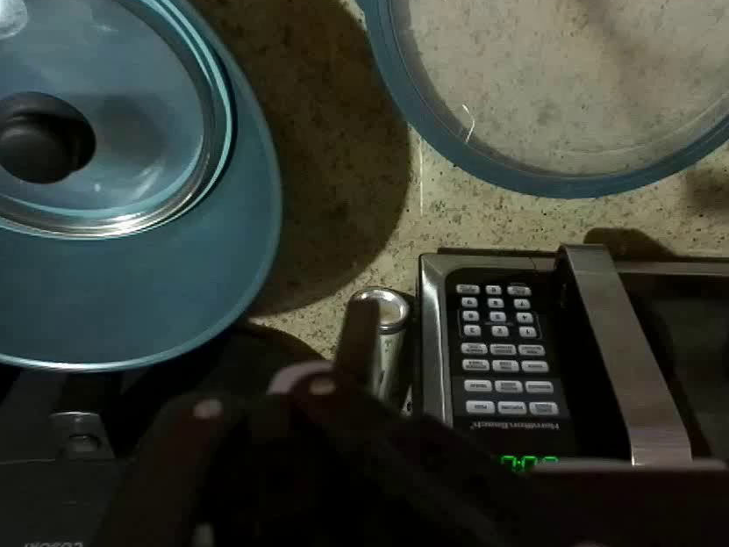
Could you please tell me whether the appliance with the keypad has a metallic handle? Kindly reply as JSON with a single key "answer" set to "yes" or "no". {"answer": "yes"}
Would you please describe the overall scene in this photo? The photo shows a dimly lit speckled countertop with a blue pot-like item under a clear lid at the left and a round, clear item with a blue rim at the upper right. A microwave with a button keypad, a metallic handle and a green display appears upside down at the lower right, with a small metallic cylinder beside it. Dark, blurry shapes fill the bottom of the view.
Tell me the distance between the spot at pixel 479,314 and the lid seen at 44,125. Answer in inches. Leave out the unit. 11.5
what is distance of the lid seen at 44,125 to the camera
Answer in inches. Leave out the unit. 15.6
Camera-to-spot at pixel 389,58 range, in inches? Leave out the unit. 17.0
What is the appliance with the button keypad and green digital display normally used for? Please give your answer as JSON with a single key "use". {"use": "heating or cooking food"}
